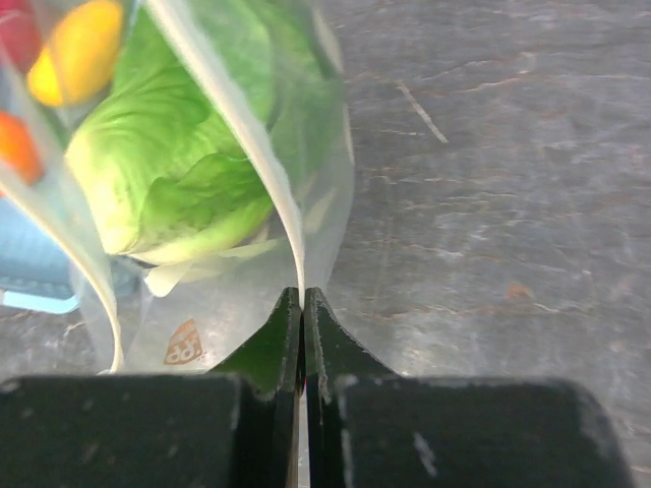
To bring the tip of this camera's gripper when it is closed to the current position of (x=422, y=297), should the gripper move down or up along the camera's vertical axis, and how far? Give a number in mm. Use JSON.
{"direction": "down", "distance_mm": 26}

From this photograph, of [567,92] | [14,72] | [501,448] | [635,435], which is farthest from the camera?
[14,72]

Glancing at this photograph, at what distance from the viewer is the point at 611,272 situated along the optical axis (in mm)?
343

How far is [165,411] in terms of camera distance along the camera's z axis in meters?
0.032

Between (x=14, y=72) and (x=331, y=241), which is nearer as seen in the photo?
(x=331, y=241)

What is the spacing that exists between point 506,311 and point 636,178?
0.145 metres

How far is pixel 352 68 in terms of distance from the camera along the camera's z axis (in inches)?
15.38

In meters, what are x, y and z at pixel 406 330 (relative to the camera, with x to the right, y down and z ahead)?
(0.065, 0.070, 0.357)

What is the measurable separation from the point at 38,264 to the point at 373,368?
0.426 meters

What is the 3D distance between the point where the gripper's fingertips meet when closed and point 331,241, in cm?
22.4

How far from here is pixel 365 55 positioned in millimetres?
391

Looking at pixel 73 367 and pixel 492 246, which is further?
pixel 73 367

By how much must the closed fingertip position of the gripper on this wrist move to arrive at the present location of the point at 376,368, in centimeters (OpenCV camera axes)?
(1.7, 0.5, -6.9)

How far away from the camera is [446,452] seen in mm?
31

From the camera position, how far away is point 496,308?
350 millimetres

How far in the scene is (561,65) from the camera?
1.210 ft

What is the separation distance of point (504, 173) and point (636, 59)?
0.139 metres

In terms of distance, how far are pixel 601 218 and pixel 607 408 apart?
143 millimetres

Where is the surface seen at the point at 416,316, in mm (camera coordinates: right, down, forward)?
(73, 59, 357)

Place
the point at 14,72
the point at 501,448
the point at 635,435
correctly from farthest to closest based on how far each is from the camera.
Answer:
the point at 14,72 → the point at 635,435 → the point at 501,448

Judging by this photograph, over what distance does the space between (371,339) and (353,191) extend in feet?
0.407

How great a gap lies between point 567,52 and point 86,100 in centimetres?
42.0

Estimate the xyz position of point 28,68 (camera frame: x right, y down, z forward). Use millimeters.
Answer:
(-274, -162, 392)

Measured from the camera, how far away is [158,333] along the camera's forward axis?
1.247 ft

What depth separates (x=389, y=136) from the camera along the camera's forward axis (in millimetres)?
379

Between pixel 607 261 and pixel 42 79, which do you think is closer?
pixel 607 261

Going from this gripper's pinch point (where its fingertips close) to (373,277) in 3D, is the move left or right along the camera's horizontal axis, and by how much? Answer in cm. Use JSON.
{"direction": "right", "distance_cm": 4.7}
